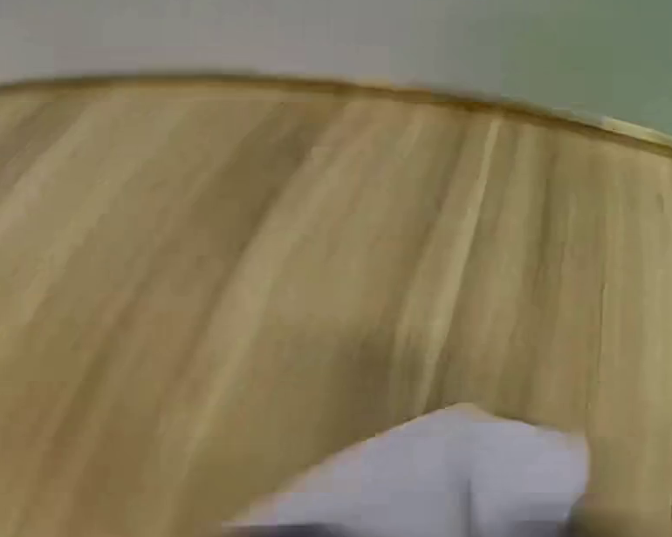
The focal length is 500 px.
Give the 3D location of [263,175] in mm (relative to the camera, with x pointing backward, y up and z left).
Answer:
(-195, 37, 29)

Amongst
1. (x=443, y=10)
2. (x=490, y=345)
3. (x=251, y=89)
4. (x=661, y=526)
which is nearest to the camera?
(x=661, y=526)

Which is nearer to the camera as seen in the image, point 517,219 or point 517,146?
point 517,219

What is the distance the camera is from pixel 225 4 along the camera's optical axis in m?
0.215

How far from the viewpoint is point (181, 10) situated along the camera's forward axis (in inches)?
8.77

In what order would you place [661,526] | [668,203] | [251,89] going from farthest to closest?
[251,89], [668,203], [661,526]

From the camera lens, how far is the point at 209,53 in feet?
0.784

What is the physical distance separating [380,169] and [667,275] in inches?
4.42

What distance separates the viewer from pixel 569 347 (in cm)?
13.3

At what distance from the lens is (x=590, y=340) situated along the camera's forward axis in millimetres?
133

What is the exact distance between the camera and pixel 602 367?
0.127 m

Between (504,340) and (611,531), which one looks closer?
(611,531)

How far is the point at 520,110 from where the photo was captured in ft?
0.666

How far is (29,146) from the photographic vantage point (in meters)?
0.248

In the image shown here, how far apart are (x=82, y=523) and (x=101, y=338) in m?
0.062

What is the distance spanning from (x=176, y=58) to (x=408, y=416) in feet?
0.726

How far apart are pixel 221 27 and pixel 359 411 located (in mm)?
194

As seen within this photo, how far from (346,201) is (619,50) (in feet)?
0.415

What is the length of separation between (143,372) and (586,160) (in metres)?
0.181

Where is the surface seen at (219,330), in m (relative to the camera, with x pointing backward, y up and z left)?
(-0.154, -0.019, 0.037)

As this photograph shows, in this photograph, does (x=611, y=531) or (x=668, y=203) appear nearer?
(x=611, y=531)

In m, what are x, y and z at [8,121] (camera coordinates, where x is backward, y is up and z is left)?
(-0.275, 0.099, 0.215)

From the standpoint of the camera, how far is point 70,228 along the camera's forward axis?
19.7cm
